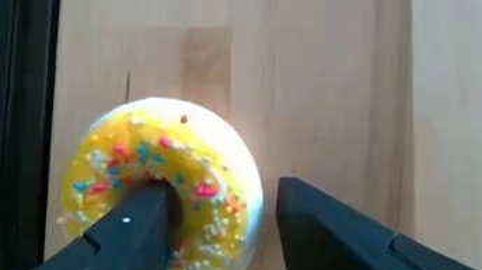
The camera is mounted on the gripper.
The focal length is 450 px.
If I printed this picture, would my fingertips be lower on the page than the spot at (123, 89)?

Yes.

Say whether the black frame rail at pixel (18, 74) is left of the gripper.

yes

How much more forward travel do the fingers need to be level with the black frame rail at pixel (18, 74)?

Approx. 2.3 cm.

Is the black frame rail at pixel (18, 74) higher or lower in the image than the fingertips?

Higher.

